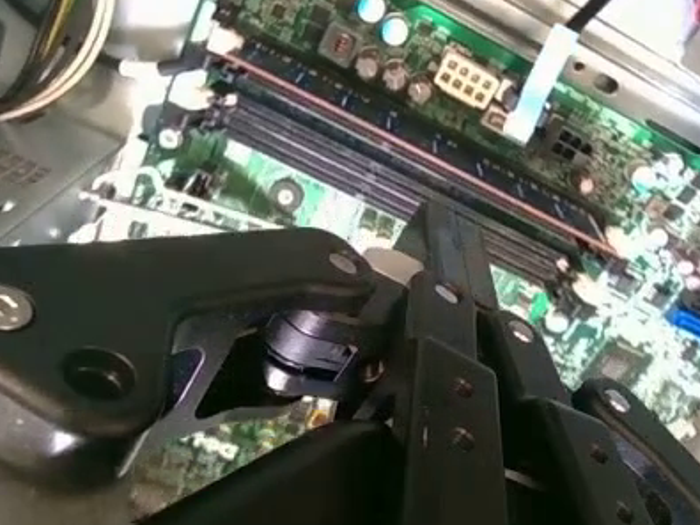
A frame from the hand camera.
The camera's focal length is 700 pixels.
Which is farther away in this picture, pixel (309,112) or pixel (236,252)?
Pixel (309,112) is further.

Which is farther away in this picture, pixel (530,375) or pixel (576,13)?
Pixel (576,13) is further.

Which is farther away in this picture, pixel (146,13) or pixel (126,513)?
Pixel (146,13) is further.

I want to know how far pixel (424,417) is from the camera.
Somewhere near 3.2 inches.

